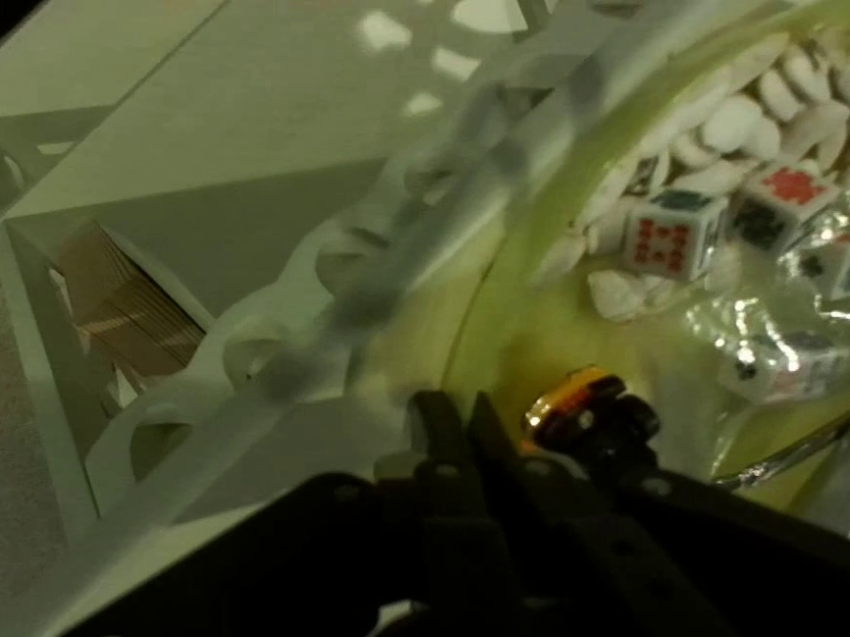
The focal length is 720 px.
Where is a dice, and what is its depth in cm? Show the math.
Location: (675, 219)
Edges: (663, 276), (681, 191)
Apparent span = √((681 - 663)² + (276 - 191)²) = 87 px
Real span ≈ 1.9 cm
Distance = focal length × real span / apparent span = 720 × 1.9 / 87 = 15.7 cm
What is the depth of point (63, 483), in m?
0.230
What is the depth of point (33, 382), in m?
0.283
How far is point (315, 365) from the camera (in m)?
0.162
